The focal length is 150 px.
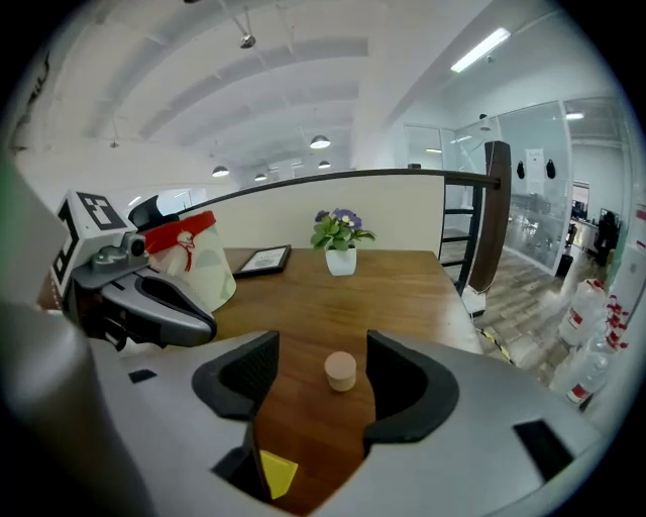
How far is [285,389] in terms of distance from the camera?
0.14 metres

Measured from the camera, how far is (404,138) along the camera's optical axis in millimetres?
2572

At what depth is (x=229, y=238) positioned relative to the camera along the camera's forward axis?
30.24 inches

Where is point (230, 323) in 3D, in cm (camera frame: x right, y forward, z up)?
(-16.4, 24.1, -12.6)

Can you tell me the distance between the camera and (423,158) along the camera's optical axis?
8.855 ft

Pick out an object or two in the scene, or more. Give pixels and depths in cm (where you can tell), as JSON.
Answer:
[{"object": "cylinder", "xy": [341, 372], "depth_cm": 12.2}, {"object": "yellow block", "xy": [277, 473]}]

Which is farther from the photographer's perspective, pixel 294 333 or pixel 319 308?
pixel 319 308

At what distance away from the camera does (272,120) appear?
3.44m

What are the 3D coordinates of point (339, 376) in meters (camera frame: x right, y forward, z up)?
(0.018, 0.118, -0.113)

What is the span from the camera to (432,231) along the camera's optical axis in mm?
689

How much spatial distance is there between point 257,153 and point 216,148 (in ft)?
4.92

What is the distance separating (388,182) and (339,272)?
0.55 m

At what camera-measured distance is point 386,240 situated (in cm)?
72.4

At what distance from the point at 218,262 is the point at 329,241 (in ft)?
0.80

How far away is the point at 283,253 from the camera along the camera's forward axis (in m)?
0.52

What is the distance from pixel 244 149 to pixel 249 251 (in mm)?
5919

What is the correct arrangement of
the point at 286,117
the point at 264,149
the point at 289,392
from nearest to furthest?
the point at 289,392 < the point at 286,117 < the point at 264,149

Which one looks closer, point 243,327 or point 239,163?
point 243,327
